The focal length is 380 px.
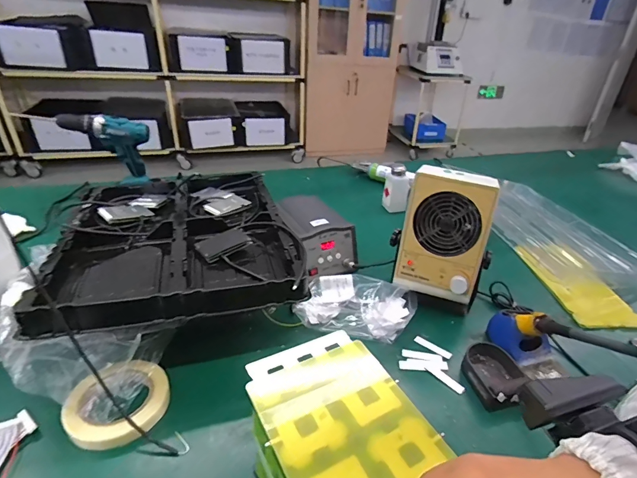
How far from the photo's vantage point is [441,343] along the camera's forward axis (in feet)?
2.088

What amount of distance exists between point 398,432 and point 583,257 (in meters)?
0.700

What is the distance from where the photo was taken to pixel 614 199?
129.2cm

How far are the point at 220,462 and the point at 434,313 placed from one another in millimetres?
421

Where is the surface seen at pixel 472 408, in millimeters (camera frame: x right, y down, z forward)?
(221, 242, 532)

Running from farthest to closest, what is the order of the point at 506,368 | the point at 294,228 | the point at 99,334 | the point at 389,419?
the point at 294,228 → the point at 506,368 → the point at 99,334 → the point at 389,419

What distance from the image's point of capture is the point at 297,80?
8.464ft

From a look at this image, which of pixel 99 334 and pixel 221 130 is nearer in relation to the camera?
pixel 99 334

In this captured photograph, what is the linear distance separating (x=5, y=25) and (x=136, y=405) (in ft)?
8.173

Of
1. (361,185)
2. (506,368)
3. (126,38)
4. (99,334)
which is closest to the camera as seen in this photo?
(99,334)

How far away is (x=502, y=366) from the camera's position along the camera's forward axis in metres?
0.586

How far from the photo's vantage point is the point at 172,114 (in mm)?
2519

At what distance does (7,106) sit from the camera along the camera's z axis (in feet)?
7.604

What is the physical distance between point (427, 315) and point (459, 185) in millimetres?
241

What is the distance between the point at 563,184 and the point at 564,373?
1030mm

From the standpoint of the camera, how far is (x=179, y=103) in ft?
8.235

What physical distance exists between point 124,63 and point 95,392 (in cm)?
234.0

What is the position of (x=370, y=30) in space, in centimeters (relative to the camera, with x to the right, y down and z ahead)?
(35.5, -141.1, 258.3)

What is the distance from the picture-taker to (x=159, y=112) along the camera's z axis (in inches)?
101.88

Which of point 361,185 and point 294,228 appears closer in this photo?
point 294,228

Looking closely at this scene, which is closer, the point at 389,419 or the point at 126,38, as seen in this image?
the point at 389,419

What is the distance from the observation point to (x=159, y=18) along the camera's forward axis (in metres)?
2.250

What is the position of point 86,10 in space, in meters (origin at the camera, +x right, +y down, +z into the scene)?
(-1.255, -1.244, 2.208)
